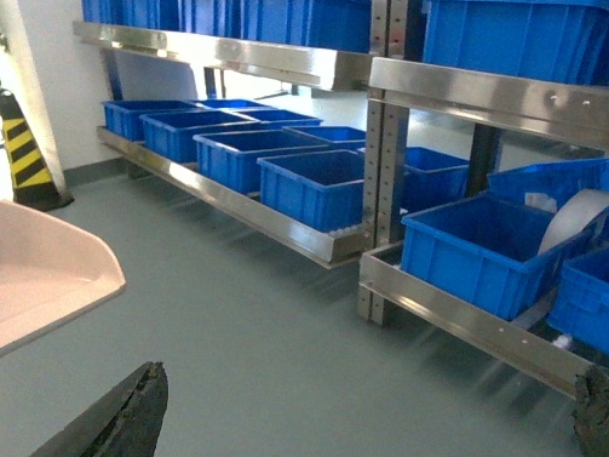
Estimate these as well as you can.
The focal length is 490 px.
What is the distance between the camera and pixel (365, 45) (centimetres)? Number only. 147.4
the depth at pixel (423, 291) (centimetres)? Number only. 129.8
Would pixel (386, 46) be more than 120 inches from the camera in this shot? No.
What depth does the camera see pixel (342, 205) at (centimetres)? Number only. 162.3
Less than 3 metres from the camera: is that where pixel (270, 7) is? Yes.
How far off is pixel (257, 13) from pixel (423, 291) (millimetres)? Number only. 998
